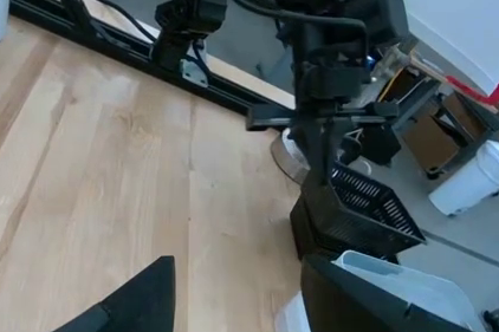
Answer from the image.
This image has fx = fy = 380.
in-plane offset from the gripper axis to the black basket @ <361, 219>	Right 18.7 cm, then down 12.6 cm.
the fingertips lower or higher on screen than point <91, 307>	Higher.
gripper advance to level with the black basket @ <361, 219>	34.0 cm.
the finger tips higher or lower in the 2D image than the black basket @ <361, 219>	Lower.
